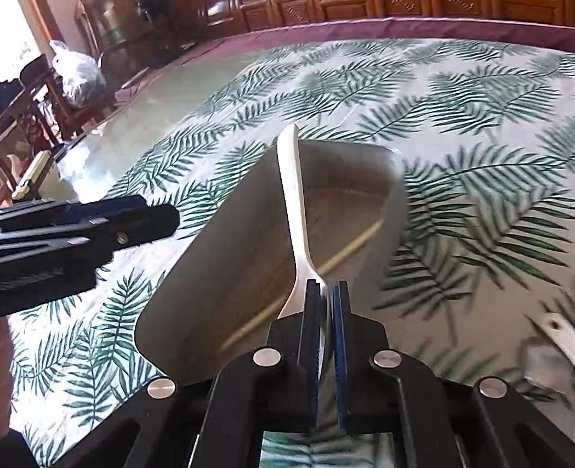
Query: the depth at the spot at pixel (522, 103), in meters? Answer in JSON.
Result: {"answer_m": 0.301}
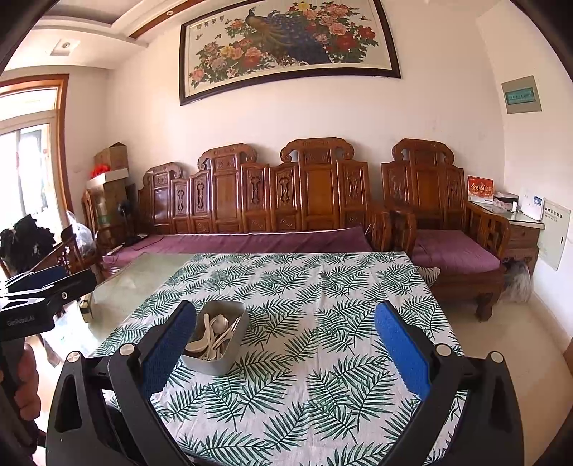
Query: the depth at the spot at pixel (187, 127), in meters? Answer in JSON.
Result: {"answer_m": 1.584}
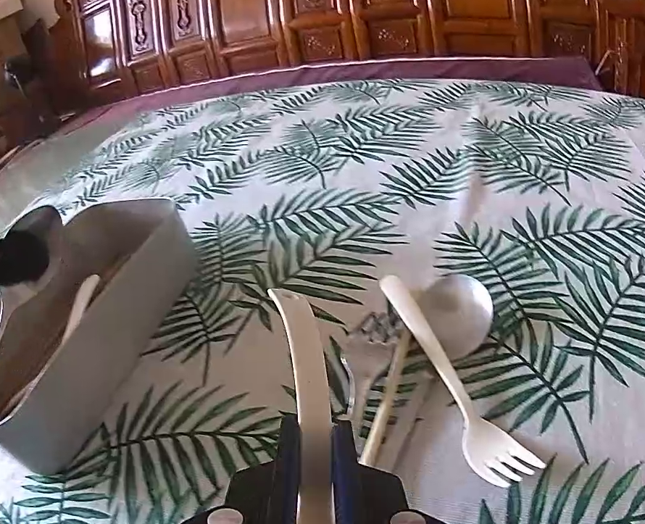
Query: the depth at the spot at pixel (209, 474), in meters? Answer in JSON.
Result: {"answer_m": 0.195}
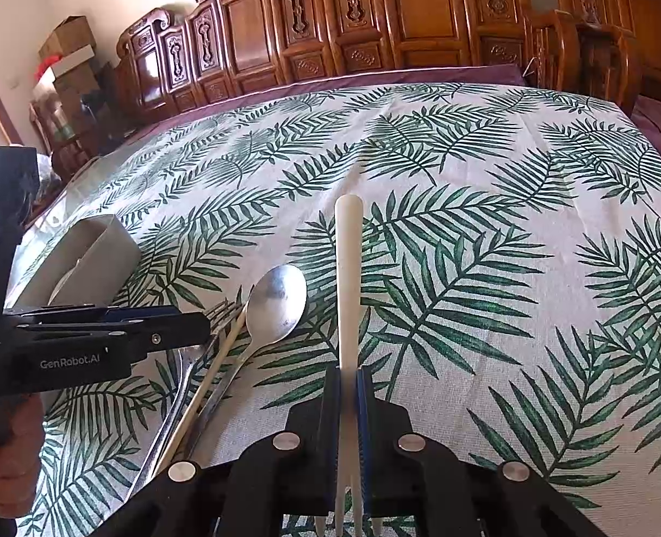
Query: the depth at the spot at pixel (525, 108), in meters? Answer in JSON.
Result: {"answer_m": 0.342}
